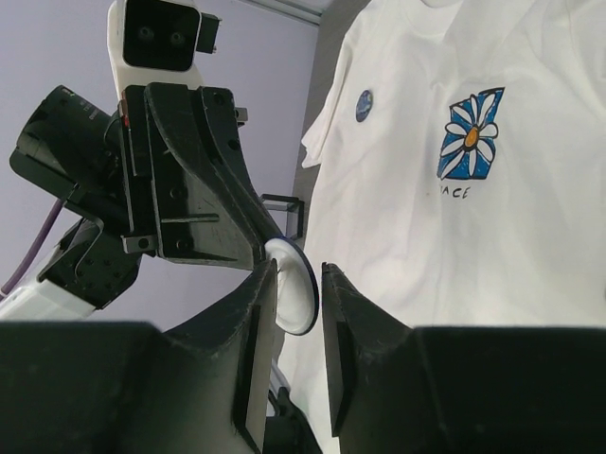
[request] Determine if the small dark-blue round brooch at column 365, row 105 is positioned left of the end effector. (yes/no)
[reply] no
[request] What is the remaining forward travel for the fingers to reach the white T-shirt at column 426, row 247?
[reply] 4.9 in
[request] How far ahead of the fingertips, along the gripper's axis, is the small dark-blue round brooch at column 365, row 105?
[reply] 14.3 in
[request] Looking at the image, is the white T-shirt at column 426, row 247 situated on the gripper's left or right?
[reply] right
